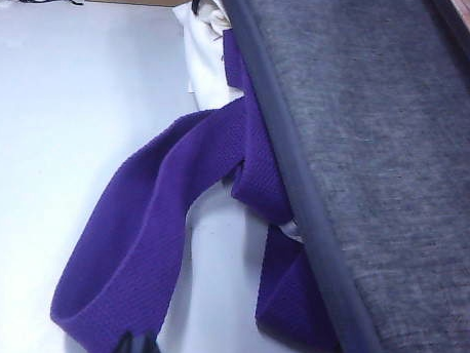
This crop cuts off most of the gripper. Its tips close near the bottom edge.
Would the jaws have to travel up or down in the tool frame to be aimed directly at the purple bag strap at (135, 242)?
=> Down.
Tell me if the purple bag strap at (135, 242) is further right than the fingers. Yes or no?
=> No.
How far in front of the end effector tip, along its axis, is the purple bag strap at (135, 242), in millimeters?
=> 94 millimeters.
